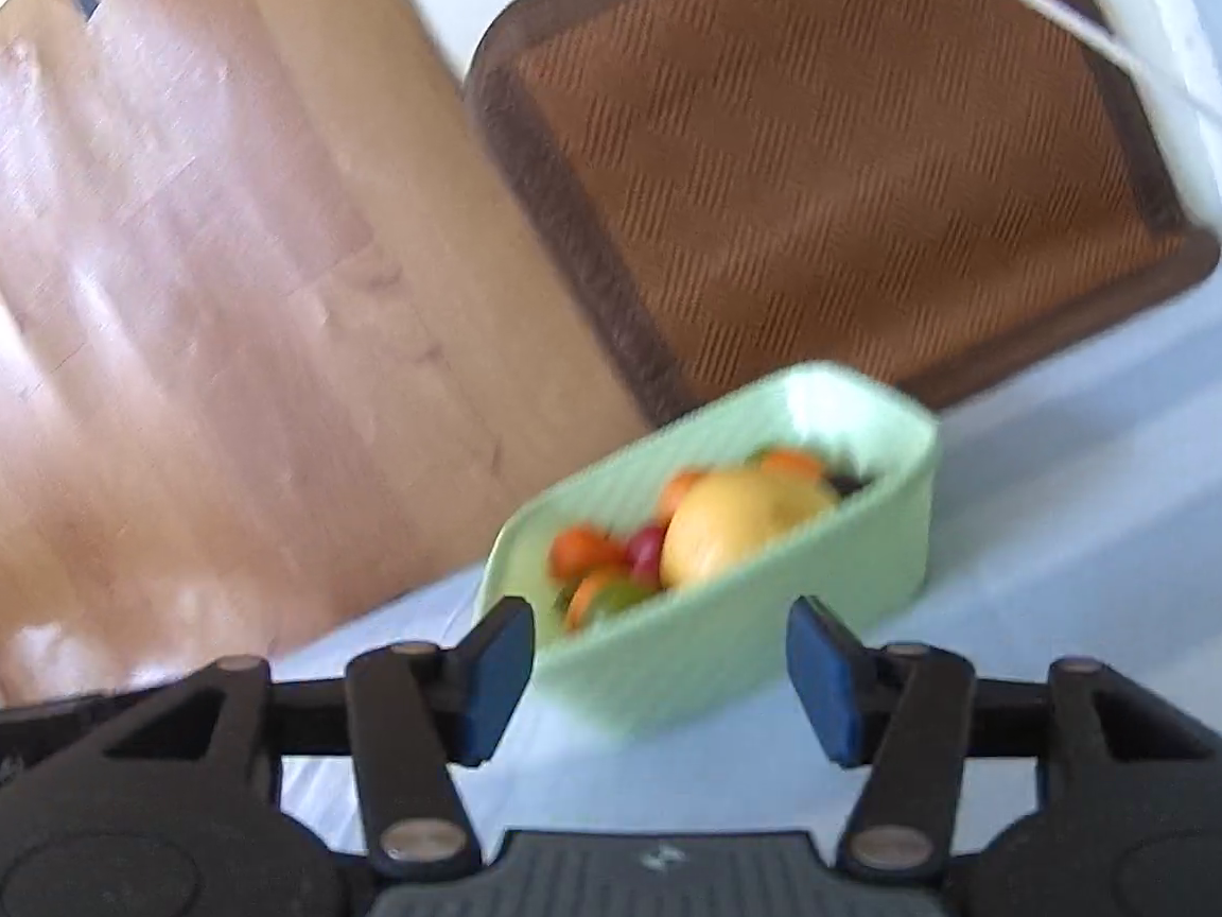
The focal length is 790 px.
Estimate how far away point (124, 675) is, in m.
0.570
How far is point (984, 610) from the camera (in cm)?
23.0
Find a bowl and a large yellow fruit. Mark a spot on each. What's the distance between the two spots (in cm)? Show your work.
Bowl: pixel (683, 653), depth ≈ 23.3 cm
Large yellow fruit: pixel (730, 514), depth ≈ 24.4 cm
Offset in the image plane ≈ 4.4 cm
Depth offset = 24.4 − 23.3 = 1.1 cm
Total distance = √(offset in the image plane² + depth offset²) = √(4.4² + 1.1²) = 4.5 cm
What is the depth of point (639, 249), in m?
0.446
